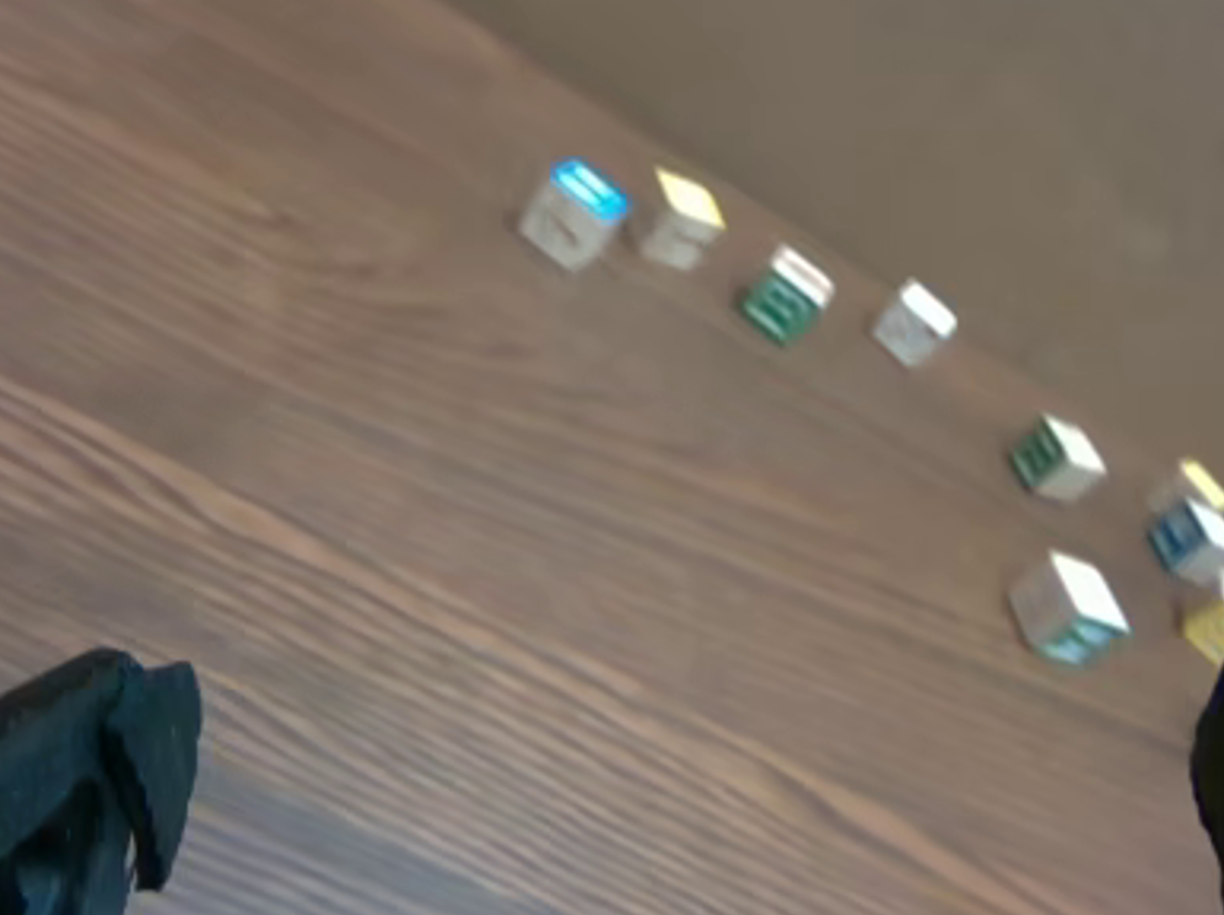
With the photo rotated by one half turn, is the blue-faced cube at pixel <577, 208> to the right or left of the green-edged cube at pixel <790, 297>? right
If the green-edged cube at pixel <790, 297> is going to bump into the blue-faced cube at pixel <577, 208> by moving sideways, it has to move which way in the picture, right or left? left
